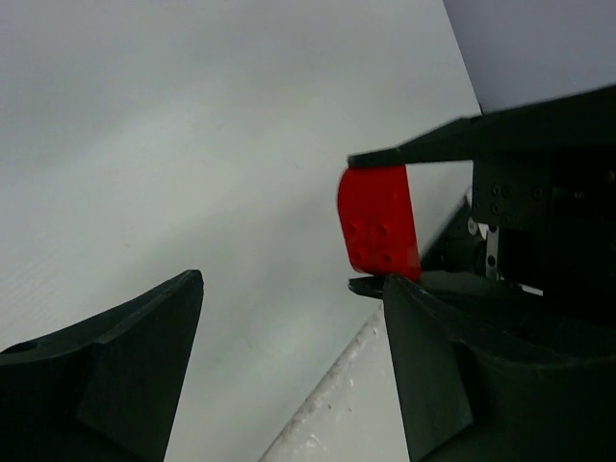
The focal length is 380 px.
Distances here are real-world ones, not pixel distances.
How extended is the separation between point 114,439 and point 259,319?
311 millimetres

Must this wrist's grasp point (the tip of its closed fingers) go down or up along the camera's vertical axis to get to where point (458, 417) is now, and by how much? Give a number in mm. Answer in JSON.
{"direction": "down", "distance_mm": 19}

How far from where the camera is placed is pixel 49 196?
0.280 metres

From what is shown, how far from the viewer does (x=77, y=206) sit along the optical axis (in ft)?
0.956

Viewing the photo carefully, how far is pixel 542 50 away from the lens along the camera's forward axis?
0.585 meters

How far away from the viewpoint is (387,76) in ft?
1.664

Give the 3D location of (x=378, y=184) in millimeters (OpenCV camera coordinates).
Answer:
(35, -25, 176)

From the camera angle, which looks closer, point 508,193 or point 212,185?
point 508,193

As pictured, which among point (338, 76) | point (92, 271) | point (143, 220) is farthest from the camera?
point (338, 76)

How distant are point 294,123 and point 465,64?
1.420 feet

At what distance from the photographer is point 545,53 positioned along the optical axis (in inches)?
23.04

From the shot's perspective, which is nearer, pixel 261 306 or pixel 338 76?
pixel 261 306

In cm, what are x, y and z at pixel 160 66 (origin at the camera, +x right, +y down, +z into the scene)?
(-12.6, -14.9, 32.7)

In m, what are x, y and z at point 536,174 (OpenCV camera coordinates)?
(0.111, -0.030, 0.177)

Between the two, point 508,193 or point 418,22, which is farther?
point 418,22

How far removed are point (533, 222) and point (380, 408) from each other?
0.404 metres

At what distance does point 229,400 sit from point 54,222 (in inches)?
8.93

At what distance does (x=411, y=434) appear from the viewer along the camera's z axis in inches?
4.34

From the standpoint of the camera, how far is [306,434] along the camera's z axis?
43.1cm

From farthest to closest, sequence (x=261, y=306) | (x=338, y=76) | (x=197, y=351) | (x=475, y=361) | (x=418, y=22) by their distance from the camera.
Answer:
(x=418, y=22)
(x=338, y=76)
(x=261, y=306)
(x=197, y=351)
(x=475, y=361)

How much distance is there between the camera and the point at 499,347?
0.246 ft

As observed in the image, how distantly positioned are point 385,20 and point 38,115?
0.431 metres

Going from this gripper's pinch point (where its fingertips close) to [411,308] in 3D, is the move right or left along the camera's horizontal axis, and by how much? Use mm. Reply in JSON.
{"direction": "right", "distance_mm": 36}

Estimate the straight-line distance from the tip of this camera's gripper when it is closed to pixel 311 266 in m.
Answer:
0.284

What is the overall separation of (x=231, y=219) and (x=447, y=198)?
375 mm

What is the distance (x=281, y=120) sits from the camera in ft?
1.327

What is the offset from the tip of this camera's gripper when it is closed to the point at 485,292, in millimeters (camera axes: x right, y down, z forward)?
(90, 9, 26)
